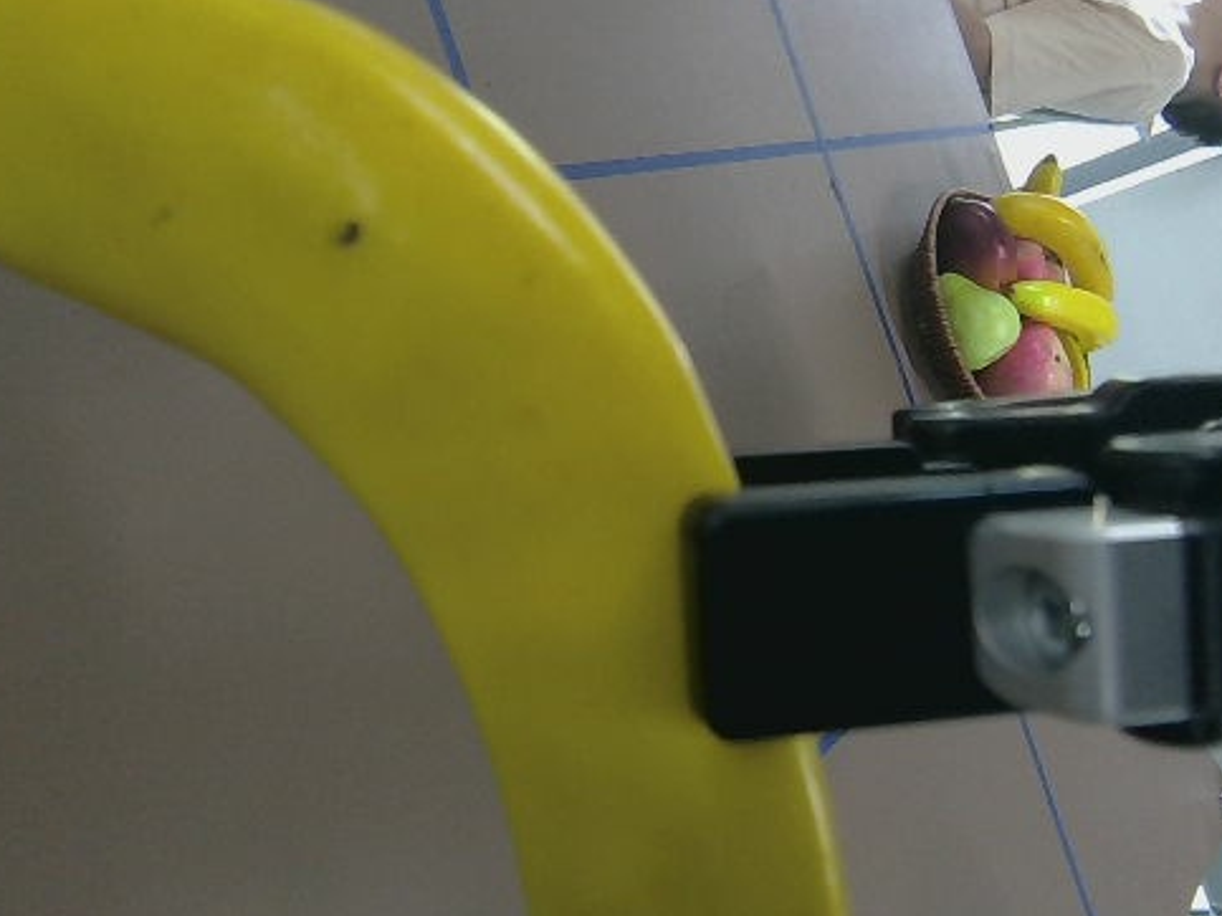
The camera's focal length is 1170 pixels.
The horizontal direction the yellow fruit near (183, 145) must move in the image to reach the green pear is right.
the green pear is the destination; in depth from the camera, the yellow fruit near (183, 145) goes farther
